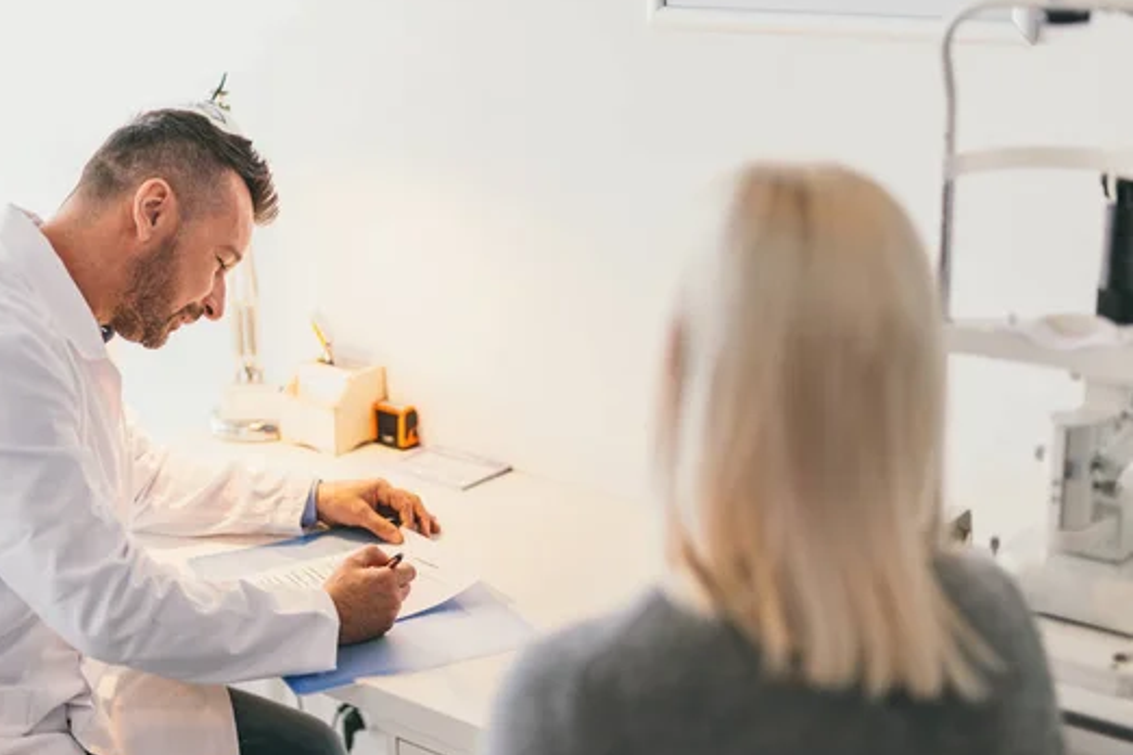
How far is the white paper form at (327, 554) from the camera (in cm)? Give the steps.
Edges: (201, 554), (441, 605)
True size: about 30.3 cm
Size in pixels = sqrt((441 - 201)^2 + (605 - 554)^2) = 245 px
Focal length: about 1640 px
Distance from the camera = focal length * true size / size in pixels = 1640 * 30.3 / 245 = 202.8 cm
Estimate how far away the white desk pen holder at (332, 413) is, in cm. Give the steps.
Edges: (281, 397), (386, 397)
True size: about 16.0 cm
Size in pixels = 386 - 281 = 105 px
Distance from the camera = focal length * true size / size in pixels = 1640 * 16.0 / 105 = 249.9 cm
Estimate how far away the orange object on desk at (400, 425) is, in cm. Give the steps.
Edges: (392, 403), (392, 448)
True size: about 6.8 cm
Size in pixels = 448 - 403 = 45 px
Distance from the camera = focal length * true size / size in pixels = 1640 * 6.8 / 45 = 247.8 cm
